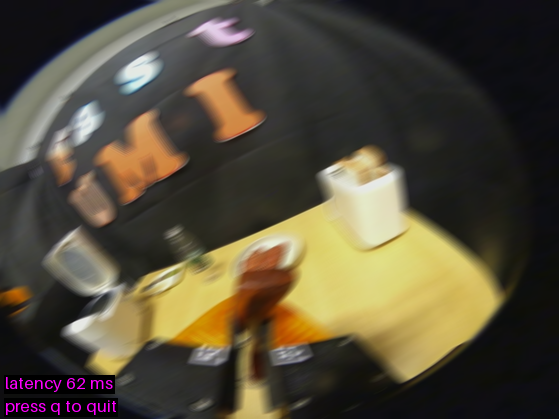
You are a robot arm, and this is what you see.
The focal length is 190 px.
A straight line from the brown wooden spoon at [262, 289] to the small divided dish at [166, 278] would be 28.9 inches long.
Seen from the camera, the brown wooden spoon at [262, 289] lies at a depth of 3.1 inches.
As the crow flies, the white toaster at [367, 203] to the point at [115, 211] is 37.8 inches.
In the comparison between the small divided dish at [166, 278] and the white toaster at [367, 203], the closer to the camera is the white toaster.
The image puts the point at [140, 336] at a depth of 11.1 inches.
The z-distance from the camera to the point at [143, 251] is 28.4 inches.
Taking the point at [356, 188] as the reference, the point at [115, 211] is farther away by 12.0 inches.
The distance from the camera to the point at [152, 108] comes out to 18.5 inches.
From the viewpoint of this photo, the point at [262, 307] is 3.3 inches away.
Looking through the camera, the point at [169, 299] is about 19.0 inches away.
